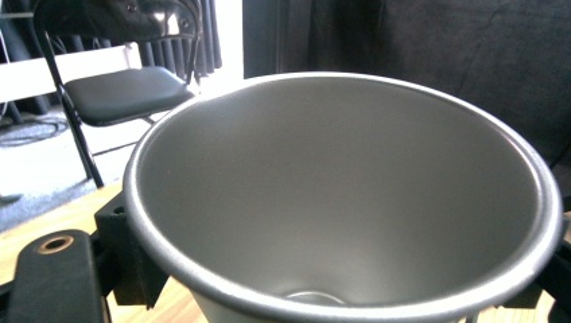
The z-distance from the camera to the spot at pixel (123,65) is 5.5 ft.
The distance of the spot at pixel (237,35) from the spot at pixel (287,67) is about 3.6 ft.
From the spot at pixel (123,65) to the spot at pixel (340,156) it is 6.2 ft.
